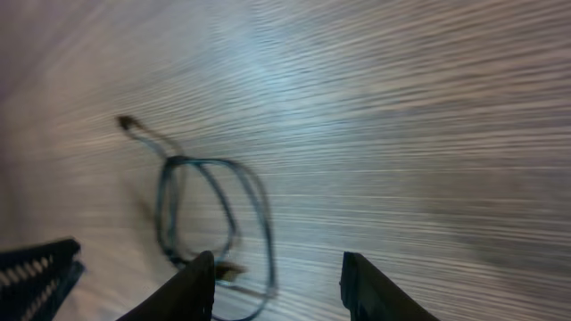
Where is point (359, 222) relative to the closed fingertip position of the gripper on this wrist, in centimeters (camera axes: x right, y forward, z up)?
(4.5, 7.4, -0.2)

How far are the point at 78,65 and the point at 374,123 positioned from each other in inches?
12.85

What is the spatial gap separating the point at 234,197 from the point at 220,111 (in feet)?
0.213

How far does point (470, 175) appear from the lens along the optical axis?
0.134 metres

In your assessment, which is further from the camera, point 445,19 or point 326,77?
point 326,77

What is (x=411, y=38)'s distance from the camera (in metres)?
0.137

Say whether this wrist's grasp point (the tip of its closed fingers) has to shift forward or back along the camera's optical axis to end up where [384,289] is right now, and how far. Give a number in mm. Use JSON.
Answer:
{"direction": "back", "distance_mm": 28}

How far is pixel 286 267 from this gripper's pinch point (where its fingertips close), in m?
0.119

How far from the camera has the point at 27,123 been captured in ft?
1.419

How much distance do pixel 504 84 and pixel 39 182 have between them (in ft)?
1.920

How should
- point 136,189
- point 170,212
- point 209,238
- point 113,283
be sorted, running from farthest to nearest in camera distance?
point 113,283 > point 136,189 > point 170,212 > point 209,238

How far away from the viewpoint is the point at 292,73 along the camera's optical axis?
174 millimetres

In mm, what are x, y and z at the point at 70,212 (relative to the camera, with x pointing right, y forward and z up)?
(-299, 405, -75)

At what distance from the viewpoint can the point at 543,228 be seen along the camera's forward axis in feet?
0.404

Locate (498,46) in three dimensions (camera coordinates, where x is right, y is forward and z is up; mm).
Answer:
(90, 120, 47)

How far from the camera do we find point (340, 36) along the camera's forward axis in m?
0.155

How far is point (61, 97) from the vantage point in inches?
13.91

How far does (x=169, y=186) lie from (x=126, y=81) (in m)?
0.108

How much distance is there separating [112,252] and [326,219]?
0.305 m

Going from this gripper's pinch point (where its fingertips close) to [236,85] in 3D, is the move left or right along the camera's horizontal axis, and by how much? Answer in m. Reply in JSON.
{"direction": "left", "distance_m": 0.031}

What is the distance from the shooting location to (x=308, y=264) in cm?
19.5

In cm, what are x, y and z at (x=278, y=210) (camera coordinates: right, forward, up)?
(-0.3, 20.0, -3.5)

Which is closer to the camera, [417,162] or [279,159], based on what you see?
[417,162]

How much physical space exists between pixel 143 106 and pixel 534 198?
0.282 m

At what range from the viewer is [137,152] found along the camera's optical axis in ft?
0.924

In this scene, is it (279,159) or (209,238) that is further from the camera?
(209,238)

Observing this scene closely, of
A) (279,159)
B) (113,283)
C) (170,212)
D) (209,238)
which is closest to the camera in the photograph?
(279,159)
